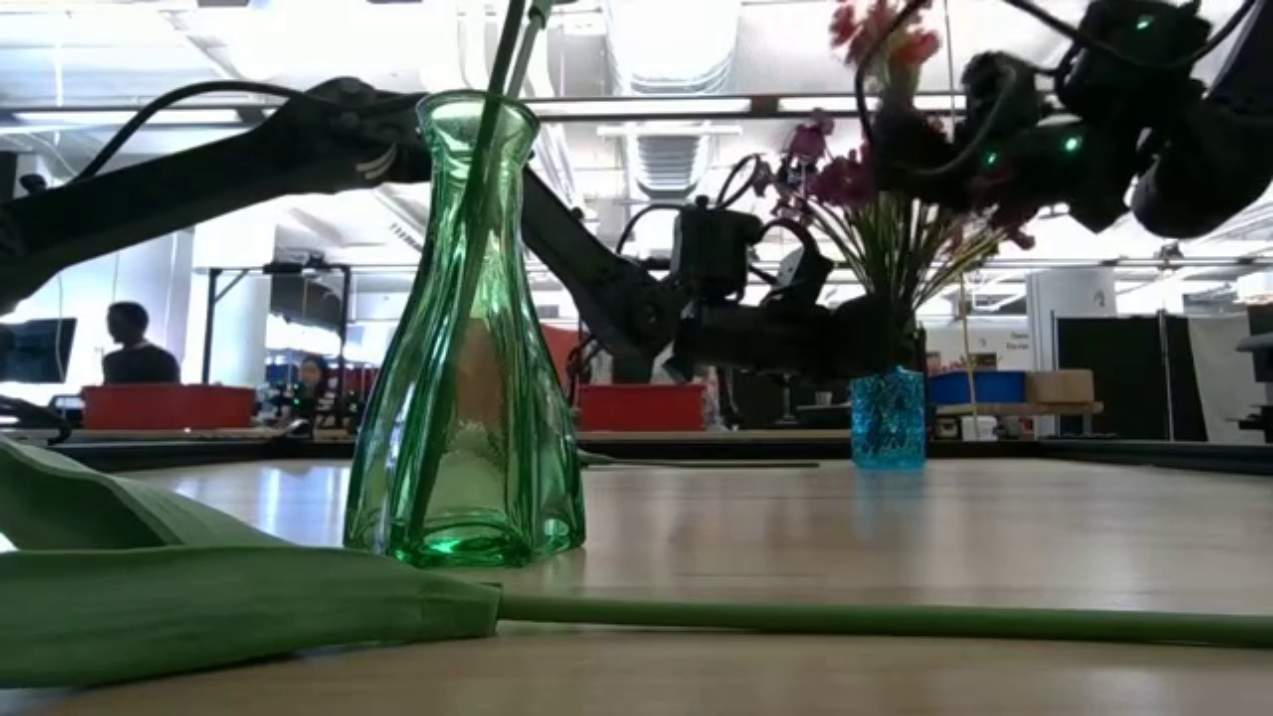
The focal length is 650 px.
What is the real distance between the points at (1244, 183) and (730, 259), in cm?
32.1
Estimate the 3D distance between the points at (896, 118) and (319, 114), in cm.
41.1
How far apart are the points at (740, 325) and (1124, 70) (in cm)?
30.3
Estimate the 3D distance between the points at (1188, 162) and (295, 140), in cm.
56.4
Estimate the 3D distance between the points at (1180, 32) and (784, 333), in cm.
32.1
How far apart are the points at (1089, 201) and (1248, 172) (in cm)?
7.8
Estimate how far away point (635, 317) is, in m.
0.494
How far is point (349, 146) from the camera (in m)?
0.441
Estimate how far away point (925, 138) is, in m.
0.501
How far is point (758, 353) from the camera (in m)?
0.539
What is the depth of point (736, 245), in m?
0.543
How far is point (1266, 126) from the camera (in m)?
0.386
